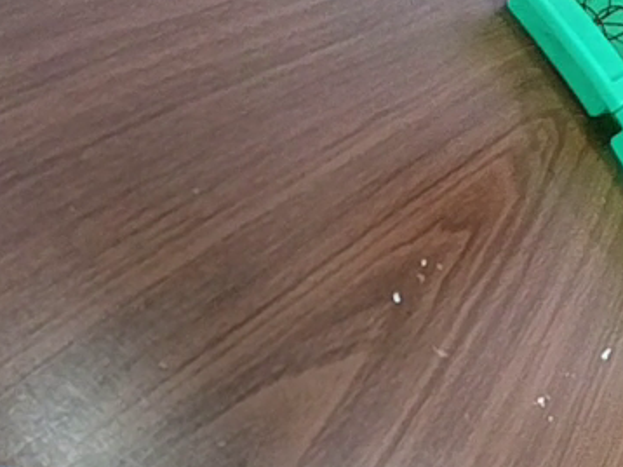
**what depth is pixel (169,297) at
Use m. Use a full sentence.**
The camera is separated from pixel (169,297) by 0.16 m.

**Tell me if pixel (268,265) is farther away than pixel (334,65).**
no

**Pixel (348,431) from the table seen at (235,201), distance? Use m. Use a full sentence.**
The table seen at (235,201) lies at a distance from pixel (348,431) of about 0.08 m.

